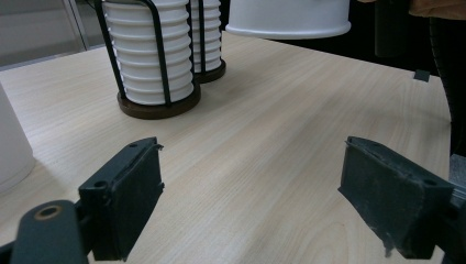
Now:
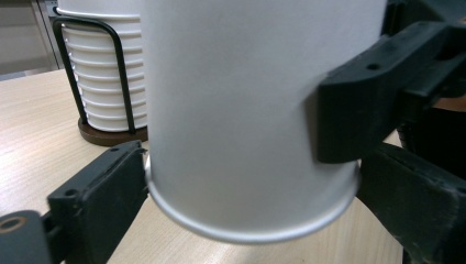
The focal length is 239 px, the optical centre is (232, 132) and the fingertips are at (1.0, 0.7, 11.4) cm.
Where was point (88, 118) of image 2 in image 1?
[126, 92]
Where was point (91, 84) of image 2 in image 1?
[130, 58]
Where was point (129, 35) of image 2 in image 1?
[166, 7]
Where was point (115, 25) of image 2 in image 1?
out of view
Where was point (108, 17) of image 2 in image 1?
out of view
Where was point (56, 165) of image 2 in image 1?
[102, 136]
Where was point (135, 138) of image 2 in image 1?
[171, 111]
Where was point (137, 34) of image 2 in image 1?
[174, 6]
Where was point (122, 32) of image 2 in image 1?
[160, 4]
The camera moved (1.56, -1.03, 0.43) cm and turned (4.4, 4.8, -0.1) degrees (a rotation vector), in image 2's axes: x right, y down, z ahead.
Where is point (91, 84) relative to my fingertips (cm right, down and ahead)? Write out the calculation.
In image 1: (130, 58)
Lens distortion: small
Corrected for the turn = (130, 58) rotated by (-4.4, -4.8, 0.1) degrees = (108, 75)
Disparity in x = 108 - 91 = 17 px
Pixels from centre = 108 - 232 = -124 px
Depth = (focal length * move right - pixels from centre * move ahead) / disparity = (239 * 1.56 - (-124) * 0.43) / 17 = (372.84 - (-53.32)) / 17 = 426.16 / 17 = 25.1 cm
Right of the camera ≈ -15.0 cm
Down from the camera ≈ -5.1 cm
From the fingertips = (right, down, depth) - fingertips = (-15.0, -5.1, 25.1) - (1.0, 0.7, 11.4) = (-16.0, -5.8, 13.7) cm
Between the fingers? no
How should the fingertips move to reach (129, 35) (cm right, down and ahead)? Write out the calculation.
In image 1: (166, 7)
Lens distortion: small
Corrected for the turn = (166, 7) rotated by (-4.4, -4.8, 0.1) degrees = (147, 26)
Disparity in x = 147 - 129 = 18 px
Pixels from centre = 147 - 232 = -85 px
Depth = (focal length * move right - pixels from centre * move ahead) / disparity = (239 * 1.56 - (-85) * 0.43) / 18 = (372.84 - (-36.55)) / 18 = 409.39 / 18 = 22.7 cm
Right of the camera ≈ -10.0 cm
Down from the camera ≈ -9.3 cm
From the fingertips = (right, down, depth) - fingertips = (-10.0, -9.3, 22.7) - (1.0, 0.7, 11.4) = (-11.0, -10.0, 11.3) cm
Between the fingers? no
